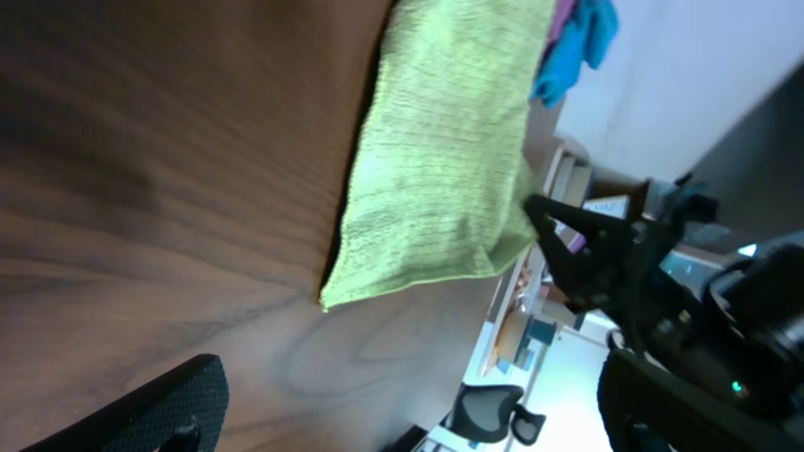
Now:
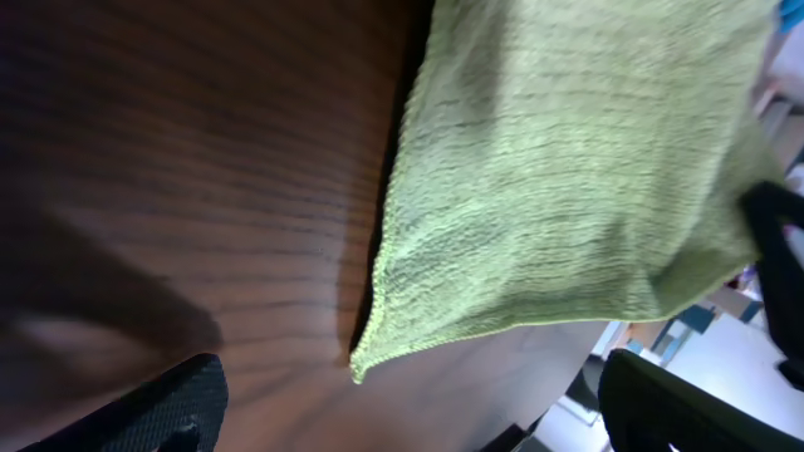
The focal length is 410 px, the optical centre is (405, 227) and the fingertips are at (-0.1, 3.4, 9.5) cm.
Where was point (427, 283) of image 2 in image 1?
[367, 239]
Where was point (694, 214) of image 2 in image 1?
[505, 211]
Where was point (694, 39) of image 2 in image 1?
[491, 111]
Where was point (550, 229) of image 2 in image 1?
[426, 221]
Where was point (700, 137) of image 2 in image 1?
[502, 165]
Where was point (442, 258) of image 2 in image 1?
[372, 226]
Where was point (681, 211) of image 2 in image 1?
[498, 210]
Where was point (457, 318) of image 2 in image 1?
[376, 279]
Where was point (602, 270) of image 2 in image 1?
[459, 248]
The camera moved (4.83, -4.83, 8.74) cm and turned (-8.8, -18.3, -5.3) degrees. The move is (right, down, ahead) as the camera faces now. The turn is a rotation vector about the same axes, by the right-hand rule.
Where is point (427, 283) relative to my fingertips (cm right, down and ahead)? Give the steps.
Match in image 1: (367, 239)
Lens distortion: small
With the camera's turn undone = (367, 239) rotated by (8.8, 18.3, 5.3) degrees = (502, 177)
Shift in y = 177 − 283 = -106 px
Pixels from centre = 177 − 227 = -50 px
Depth = (focal length × move down − pixels from centre × move ahead) ÷ shift = (410 × (-4.83) − (-50) × 8.74) ÷ (-106) = (-1980.3 − (-437)) ÷ (-106) = -1543.3 ÷ (-106) = 14.6 cm
Right of the camera = (x − centre x) × depth ÷ focal length = (427 − 405) × 14.6 ÷ 410 = 0.8 cm
Down from the camera = (y − centre y) × depth ÷ focal length = (283 − 227) × 14.6 ÷ 410 = 2.0 cm
Offset = (right, down, depth) − fingertips = (0.8, 2.0, 14.6) − (-0.1, 3.4, 9.5) = (0.9, -1.4, 5.1) cm
Would the fingertips close on that exact spot? no
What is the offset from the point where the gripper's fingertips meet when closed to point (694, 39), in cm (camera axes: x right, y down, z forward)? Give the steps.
Match in image 1: (491, 111)
Lens distortion: small, but the shift is too small to rely on once the turn is undone
Depth by eye ≈ 18.1 cm
Right of the camera ≈ 13.0 cm
Down from the camera ≈ -8.4 cm
Offset = (right, down, depth) − fingertips = (13.0, -8.4, 18.1) − (-0.1, 3.4, 9.5) = (13.1, -11.8, 8.6) cm
Would the fingertips close on that exact spot? no
